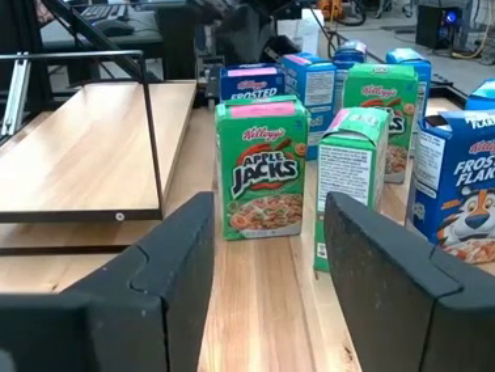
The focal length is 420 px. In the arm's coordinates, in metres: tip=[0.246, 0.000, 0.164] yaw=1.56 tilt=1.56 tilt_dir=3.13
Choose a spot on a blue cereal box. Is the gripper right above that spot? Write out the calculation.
Blue cereal box: pixel (476, 153)
Spot straight below the gripper: below the image
Offset right in the image ≈ 0.167 m
Offset up in the image ≈ 0.189 m
Image right, in the arm's axes = (cos(yaw), sin(yaw)) = (cos(1.56), sin(1.56)) = (0.011, 1.000)
Image up, in the arm's axes = (-sin(yaw), cos(yaw)) = (-1.000, 0.011)
Move = offset right · image right + offset up · image up = 0.167 · (0.011, 1.000) + 0.189 · (-1.000, 0.011) = (-0.187, 0.169) m
Target = tip + move = (0.246, 0.000) + (-0.187, 0.169) = (0.059, 0.169) m
Distance to move = √((-0.187)² + 0.169²) = 0.252 m
Lined up (within 0.02 m)? 0.252 ≥ 0.02, so no
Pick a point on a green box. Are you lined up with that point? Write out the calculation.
Green box: pixel (381, 85)
Spot straight below the gripper: below the image
Offset right in the image ≈ 0.146 m
Offset up in the image ≈ 0.343 m
Image right, in the arm's axes = (cos(yaw), sin(yaw)) = (cos(1.56), sin(1.56)) = (0.011, 1.000)
Image up, in the arm's axes = (-sin(yaw), cos(yaw)) = (-1.000, 0.011)
Move = offset right · image right + offset up · image up = 0.146 · (0.011, 1.000) + 0.343 · (-1.000, 0.011) = (-0.341, 0.150) m
Target = tip + move = (0.246, 0.000) + (-0.341, 0.150) = (-0.095, 0.150) m
Distance to move = √((-0.341)² + 0.150²) = 0.373 m
Lined up (within 0.02 m)? 0.373 ≥ 0.02, so no
